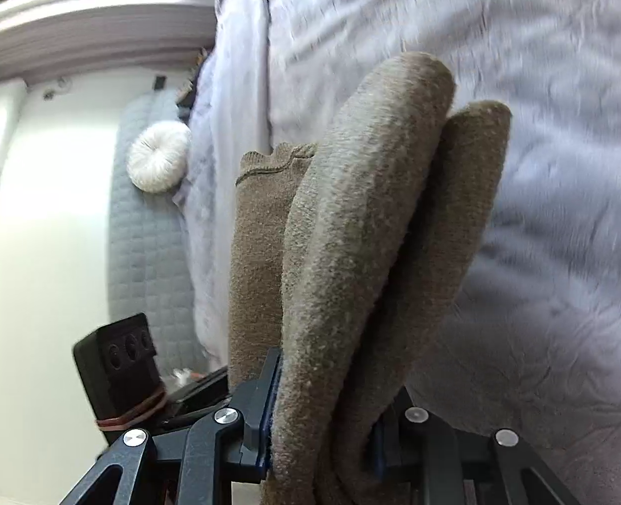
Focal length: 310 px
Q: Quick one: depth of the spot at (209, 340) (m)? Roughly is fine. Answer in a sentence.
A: The spot at (209, 340) sits 1.01 m from the camera.
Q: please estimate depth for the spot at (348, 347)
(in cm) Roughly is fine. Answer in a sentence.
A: The range from the camera to the spot at (348, 347) is 7 cm.
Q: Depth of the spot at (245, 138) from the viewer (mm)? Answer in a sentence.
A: The spot at (245, 138) appears at a camera distance of 615 mm.
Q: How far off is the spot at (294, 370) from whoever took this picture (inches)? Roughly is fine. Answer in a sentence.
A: The estimated depth of the spot at (294, 370) from the camera is 3 in.
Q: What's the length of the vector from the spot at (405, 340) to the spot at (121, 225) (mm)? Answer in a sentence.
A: Measured in 3D, the distance from the spot at (405, 340) to the spot at (121, 225) is 1491 mm.
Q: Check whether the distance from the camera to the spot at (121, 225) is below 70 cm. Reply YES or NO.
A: NO
